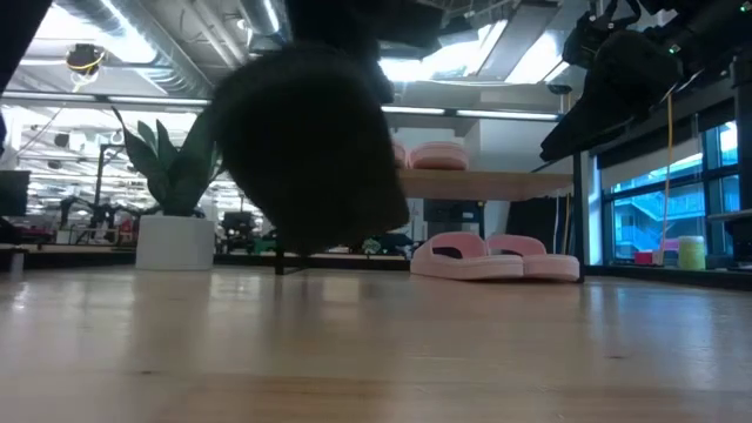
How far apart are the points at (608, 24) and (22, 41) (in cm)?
54.5
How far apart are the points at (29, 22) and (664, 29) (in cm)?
58.6
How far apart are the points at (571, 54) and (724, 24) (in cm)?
12.1
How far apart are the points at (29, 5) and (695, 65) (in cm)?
60.2
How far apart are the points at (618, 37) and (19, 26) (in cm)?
52.3
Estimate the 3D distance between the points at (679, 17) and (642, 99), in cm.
10.1
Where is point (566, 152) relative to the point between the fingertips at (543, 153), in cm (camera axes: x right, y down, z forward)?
3.2, -0.4, 1.5
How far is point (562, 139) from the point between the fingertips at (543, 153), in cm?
3.7
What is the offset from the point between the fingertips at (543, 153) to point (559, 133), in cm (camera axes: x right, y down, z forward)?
0.0, -1.4, -3.5
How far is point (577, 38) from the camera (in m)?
0.378
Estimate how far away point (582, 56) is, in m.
0.400
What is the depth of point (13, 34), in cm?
35.2
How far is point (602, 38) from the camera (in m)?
0.361
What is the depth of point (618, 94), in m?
0.330
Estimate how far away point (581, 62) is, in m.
0.413
